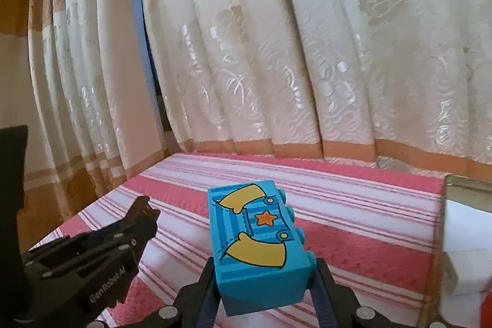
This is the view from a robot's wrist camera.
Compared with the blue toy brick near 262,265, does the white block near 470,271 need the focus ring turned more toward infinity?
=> yes
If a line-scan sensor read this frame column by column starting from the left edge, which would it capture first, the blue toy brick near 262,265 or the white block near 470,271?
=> the blue toy brick
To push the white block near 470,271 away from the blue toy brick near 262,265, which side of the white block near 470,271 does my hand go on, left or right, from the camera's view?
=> left
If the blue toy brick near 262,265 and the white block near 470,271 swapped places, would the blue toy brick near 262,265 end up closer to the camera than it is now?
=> no
